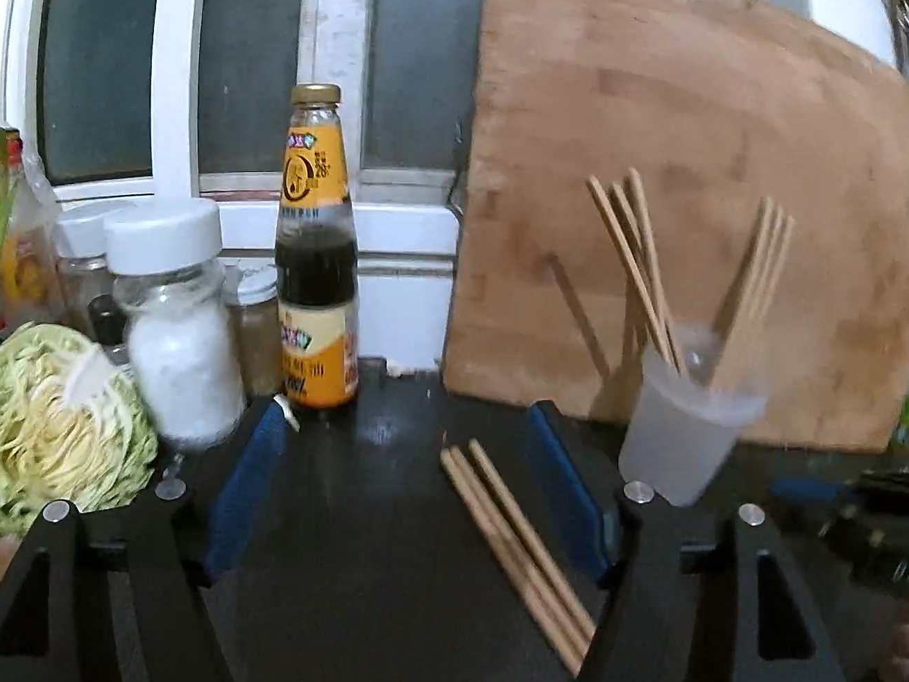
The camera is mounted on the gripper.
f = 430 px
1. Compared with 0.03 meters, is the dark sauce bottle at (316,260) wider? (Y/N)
Y
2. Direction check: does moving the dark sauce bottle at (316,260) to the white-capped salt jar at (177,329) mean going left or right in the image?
left
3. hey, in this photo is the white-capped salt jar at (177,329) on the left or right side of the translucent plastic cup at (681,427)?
left
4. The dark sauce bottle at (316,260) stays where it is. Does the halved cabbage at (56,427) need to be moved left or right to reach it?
right
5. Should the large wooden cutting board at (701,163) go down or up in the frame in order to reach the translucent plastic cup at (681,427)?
down
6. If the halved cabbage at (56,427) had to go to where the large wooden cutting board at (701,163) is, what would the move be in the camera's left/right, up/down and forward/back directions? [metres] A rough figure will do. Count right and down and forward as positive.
[0.44, -0.18, 0.06]
